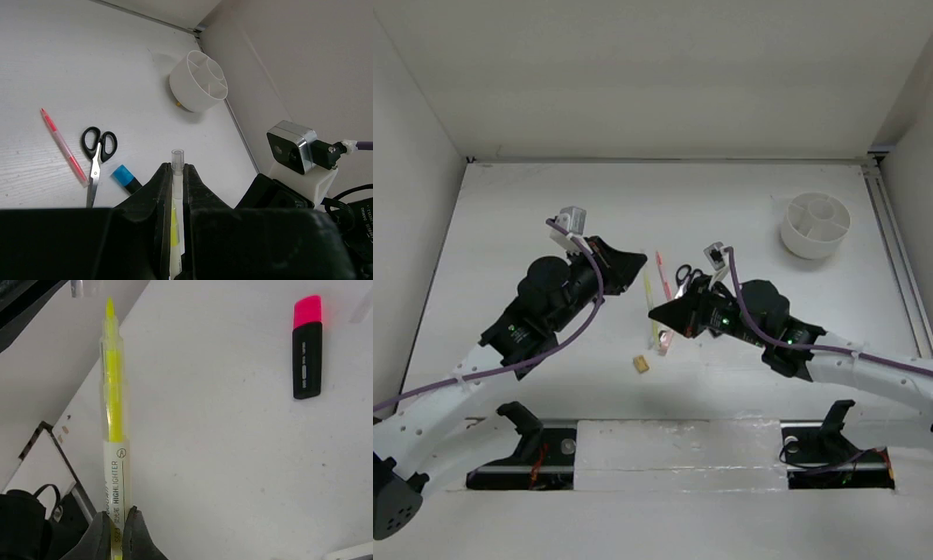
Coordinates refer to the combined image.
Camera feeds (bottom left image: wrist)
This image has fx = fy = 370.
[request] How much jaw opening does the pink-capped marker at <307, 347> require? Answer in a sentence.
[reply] The real-world width of the pink-capped marker at <307, 347> is close to 2.6 centimetres.
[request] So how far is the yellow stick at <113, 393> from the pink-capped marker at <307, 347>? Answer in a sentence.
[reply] The pink-capped marker at <307, 347> lies at a distance from the yellow stick at <113, 393> of about 28.4 centimetres.
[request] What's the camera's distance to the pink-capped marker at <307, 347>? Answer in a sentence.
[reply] The estimated depth of the pink-capped marker at <307, 347> from the camera is 34.0 centimetres.
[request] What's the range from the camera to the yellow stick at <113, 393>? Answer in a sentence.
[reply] In camera coordinates, the yellow stick at <113, 393> has a depth of 12.7 centimetres.
